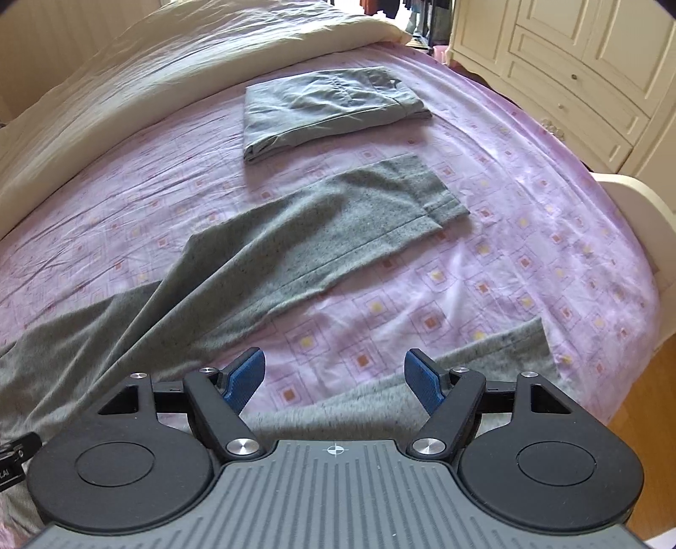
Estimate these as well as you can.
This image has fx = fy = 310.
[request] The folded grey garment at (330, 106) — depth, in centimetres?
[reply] ~46.7 cm
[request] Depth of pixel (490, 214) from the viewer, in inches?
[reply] ~15.1 in
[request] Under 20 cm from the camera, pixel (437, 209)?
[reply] No
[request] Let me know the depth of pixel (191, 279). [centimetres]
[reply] ~33.8 cm
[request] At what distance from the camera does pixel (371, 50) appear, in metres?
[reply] ~0.670 m
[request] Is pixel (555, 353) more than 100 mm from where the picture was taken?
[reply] Yes
